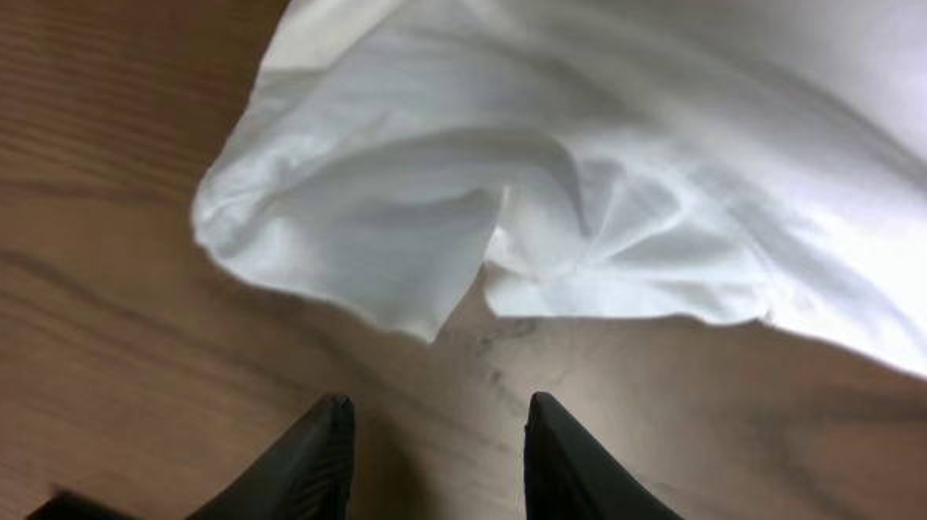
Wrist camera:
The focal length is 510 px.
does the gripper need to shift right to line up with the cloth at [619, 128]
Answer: yes
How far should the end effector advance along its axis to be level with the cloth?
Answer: 0.099 meters
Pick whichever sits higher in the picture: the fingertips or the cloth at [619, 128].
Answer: the cloth at [619, 128]
